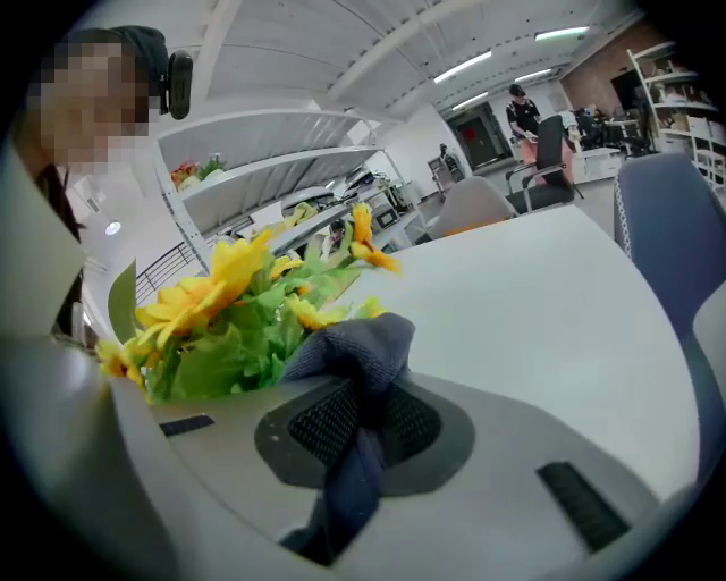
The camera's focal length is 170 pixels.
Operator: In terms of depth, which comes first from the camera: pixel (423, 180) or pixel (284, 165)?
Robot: pixel (284, 165)
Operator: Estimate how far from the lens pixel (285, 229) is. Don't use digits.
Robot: ninety-two centimetres
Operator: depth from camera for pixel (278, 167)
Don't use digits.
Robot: eighty-eight centimetres
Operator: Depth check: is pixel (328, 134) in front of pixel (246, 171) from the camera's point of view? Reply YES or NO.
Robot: NO
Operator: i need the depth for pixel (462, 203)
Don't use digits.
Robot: eighty-one centimetres
